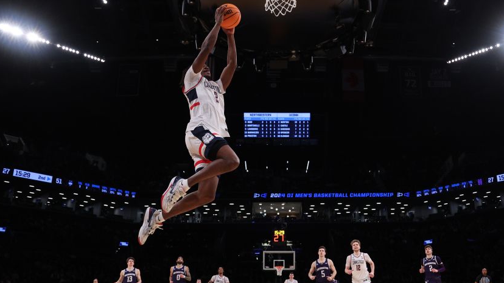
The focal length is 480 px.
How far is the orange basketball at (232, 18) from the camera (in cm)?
547.7
